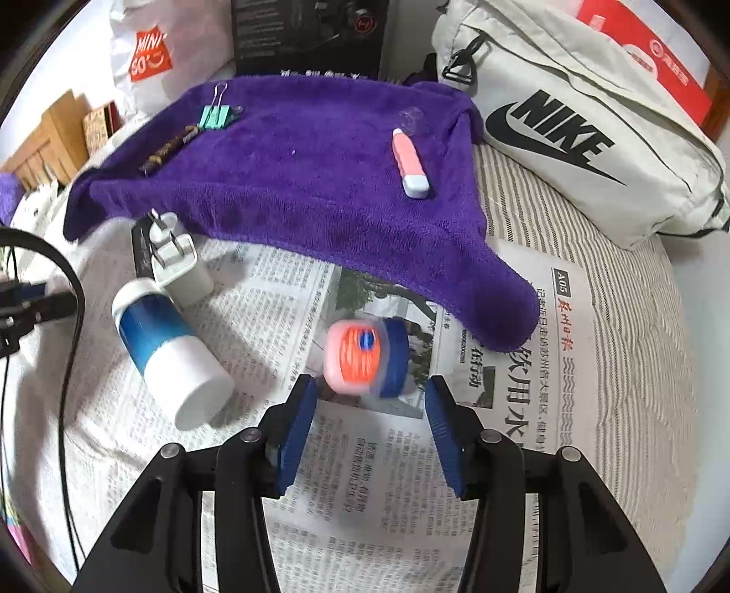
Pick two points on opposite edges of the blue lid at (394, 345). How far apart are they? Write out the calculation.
Actual span: about 3.4 cm
Edge pixels: (393, 396), (396, 317)
Span in the image = sqrt((396 - 393)^2 + (396 - 317)^2) = 79 px
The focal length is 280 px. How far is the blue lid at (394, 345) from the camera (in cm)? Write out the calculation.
Distance = focal length * actual span / span in the image = 280 * 3.4 / 79 = 12.1 cm
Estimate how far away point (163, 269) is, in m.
0.115
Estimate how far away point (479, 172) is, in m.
0.216
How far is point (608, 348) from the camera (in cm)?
15.0
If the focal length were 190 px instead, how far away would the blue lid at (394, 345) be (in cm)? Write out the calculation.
Distance = focal length * actual span / span in the image = 190 * 3.4 / 79 = 8.2 cm
